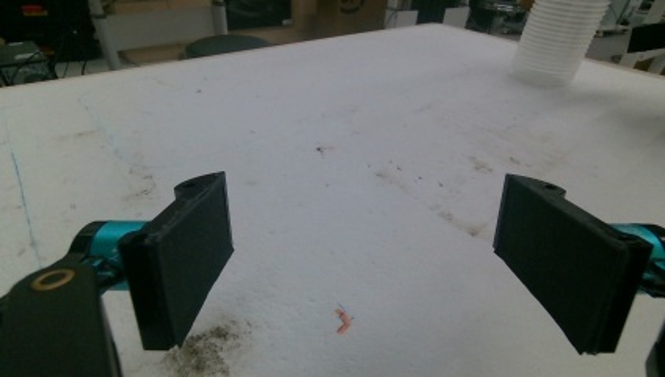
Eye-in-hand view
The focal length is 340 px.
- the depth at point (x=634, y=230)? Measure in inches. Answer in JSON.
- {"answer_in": 3.0}
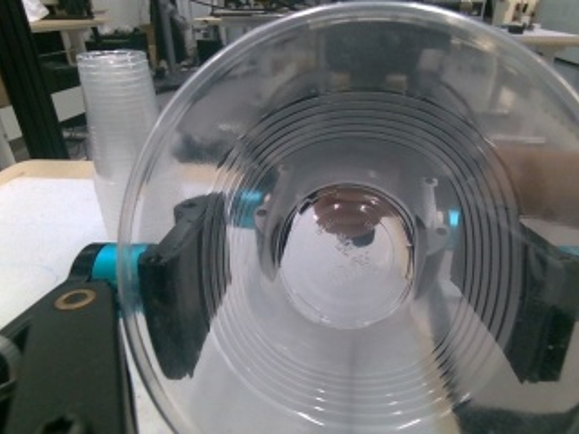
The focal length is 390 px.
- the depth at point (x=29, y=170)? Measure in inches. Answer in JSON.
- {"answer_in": 24.1}
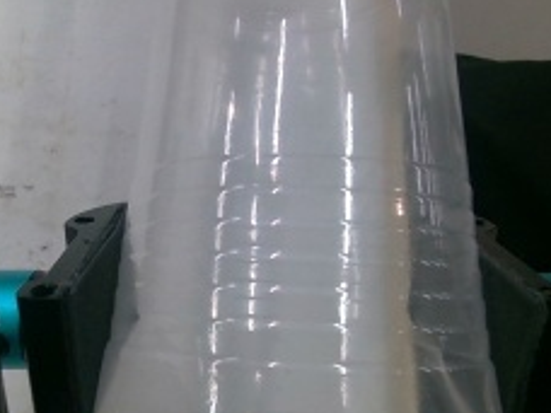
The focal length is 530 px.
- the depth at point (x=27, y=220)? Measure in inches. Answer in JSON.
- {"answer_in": 8.4}
